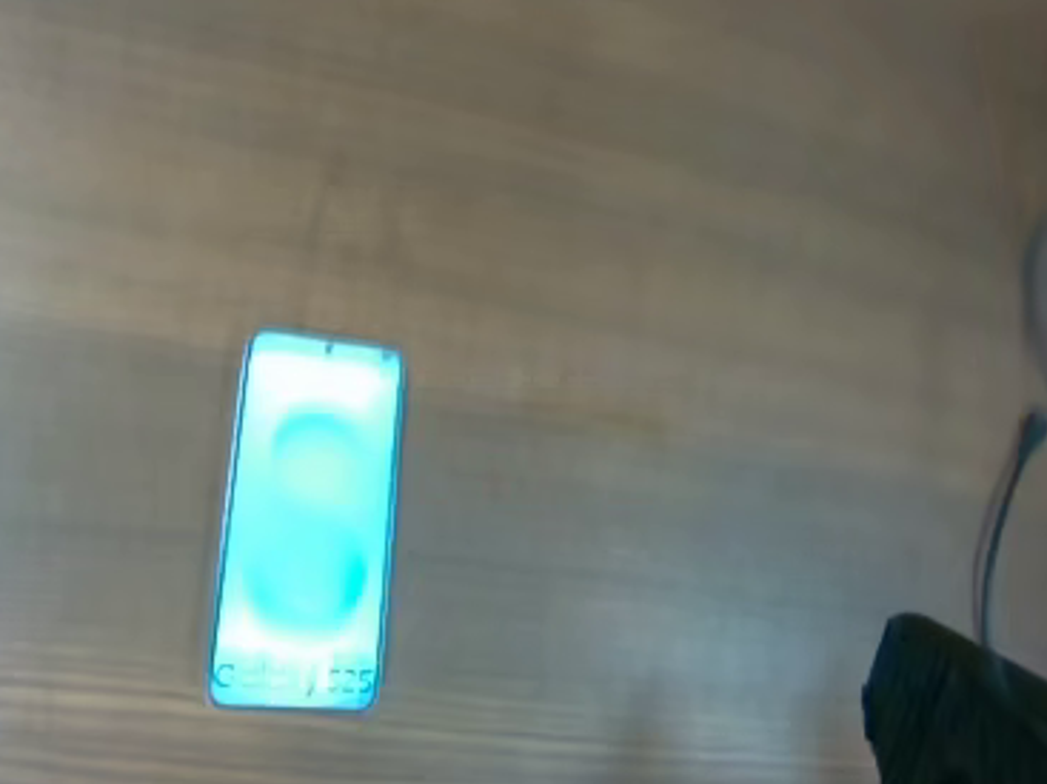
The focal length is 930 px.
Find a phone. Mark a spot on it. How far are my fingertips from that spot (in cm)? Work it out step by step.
Where the fingertips would meet: pixel (418, 663), depth: about 9.5 cm
Phone: pixel (315, 466), depth: about 39.3 cm
Forward = object depth - fingertip depth = 39.3 - 9.5 = 29.8 cm
Right of the fingertips: about -4.7 cm
Down from the fingertips: about 2.1 cm
Total distance = sqrt(forward^2 + right^2 + down^2) = sqrt(29.8^2 + (-4.7)^2 + 2.1^2) = 30.2 cm
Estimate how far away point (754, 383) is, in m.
0.487
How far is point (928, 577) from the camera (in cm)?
50.0
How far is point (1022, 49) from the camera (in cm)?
63.2
